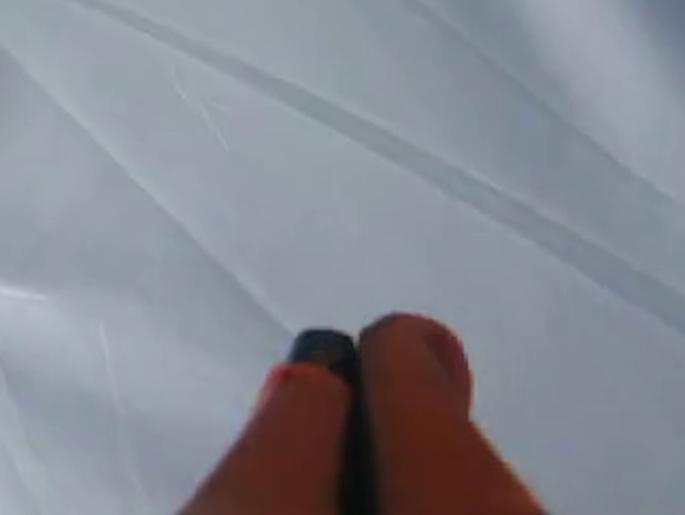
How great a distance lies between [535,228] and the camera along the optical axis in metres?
0.771

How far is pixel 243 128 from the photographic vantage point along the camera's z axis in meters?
0.803

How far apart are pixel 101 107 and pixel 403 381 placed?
2.475ft

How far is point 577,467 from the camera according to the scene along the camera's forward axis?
75.0 centimetres

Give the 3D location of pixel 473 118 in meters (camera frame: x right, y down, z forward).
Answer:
(0.099, -0.105, 0.787)

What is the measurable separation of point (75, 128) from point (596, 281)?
414 mm

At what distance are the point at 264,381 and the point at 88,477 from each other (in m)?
0.146

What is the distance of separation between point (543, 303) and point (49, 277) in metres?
0.369

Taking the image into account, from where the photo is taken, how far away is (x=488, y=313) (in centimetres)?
77.1

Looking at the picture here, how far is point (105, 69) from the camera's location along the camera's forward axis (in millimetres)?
823

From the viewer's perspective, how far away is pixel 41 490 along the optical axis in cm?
79.1

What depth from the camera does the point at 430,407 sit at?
0.097 meters

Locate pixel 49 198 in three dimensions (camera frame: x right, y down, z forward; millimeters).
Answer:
(-225, -46, 816)

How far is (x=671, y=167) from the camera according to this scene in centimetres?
76.4

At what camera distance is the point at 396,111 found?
793mm

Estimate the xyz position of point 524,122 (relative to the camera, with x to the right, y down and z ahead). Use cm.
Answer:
(13.7, -10.1, 78.2)

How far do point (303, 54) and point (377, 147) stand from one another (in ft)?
0.314

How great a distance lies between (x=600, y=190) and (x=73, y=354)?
40.8cm
